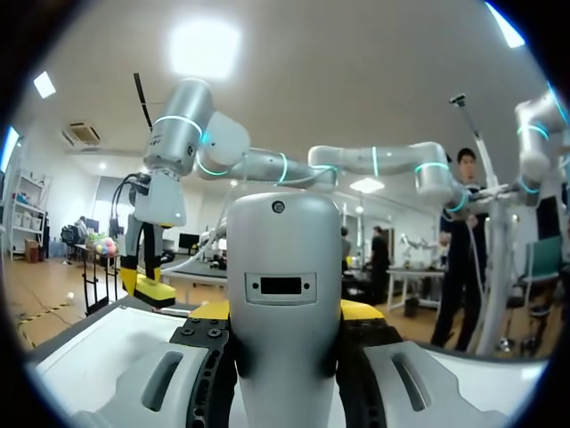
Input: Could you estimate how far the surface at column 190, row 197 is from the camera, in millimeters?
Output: 4331 mm.
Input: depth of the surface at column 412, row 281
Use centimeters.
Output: 311 cm.
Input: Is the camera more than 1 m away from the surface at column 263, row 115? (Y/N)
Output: Y.
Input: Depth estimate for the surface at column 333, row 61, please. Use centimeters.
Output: 127 cm.
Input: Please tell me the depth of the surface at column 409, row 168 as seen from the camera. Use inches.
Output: 20 in.
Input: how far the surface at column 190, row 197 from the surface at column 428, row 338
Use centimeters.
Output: 542 cm.
